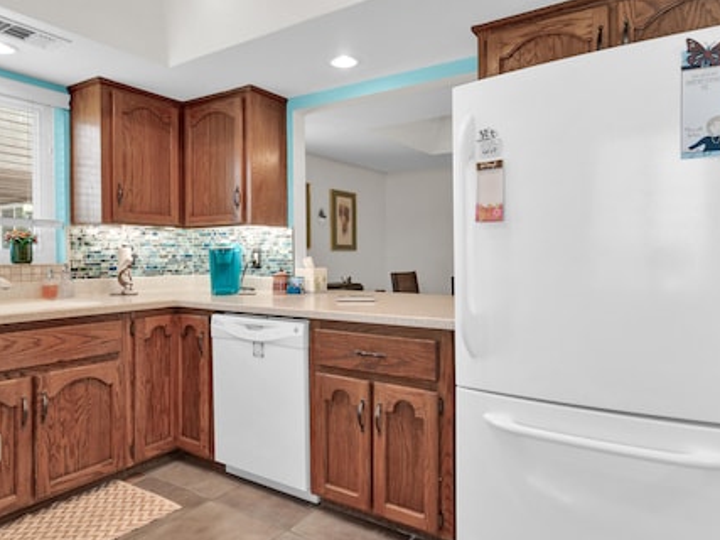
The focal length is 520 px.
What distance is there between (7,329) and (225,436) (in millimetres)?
1061

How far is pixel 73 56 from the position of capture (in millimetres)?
2494

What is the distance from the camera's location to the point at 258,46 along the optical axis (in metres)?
2.45

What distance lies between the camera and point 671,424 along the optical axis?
4.32 ft

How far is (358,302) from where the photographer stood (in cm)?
250

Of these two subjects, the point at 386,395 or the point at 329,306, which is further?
the point at 329,306

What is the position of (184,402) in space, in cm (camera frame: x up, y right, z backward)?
(-69, -92, -267)

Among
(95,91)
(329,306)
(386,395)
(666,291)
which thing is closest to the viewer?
(666,291)

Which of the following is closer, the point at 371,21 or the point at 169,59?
the point at 371,21

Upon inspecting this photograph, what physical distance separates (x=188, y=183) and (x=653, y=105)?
9.00ft

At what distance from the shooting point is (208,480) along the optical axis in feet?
8.25

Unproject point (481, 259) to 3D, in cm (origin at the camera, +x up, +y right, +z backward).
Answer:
(3, 36, -157)

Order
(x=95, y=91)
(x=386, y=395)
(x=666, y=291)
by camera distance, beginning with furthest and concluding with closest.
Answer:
1. (x=95, y=91)
2. (x=386, y=395)
3. (x=666, y=291)

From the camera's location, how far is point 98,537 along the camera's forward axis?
1983 mm

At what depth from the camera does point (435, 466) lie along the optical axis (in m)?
1.90

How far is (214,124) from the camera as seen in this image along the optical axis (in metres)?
3.21

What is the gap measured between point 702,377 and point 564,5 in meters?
1.56

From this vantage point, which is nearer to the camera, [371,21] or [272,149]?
[371,21]

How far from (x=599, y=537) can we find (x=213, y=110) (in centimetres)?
293

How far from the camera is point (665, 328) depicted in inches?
51.4

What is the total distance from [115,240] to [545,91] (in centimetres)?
268

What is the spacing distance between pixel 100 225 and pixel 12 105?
79 cm

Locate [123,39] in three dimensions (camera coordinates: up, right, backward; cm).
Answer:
(111, -114, -242)
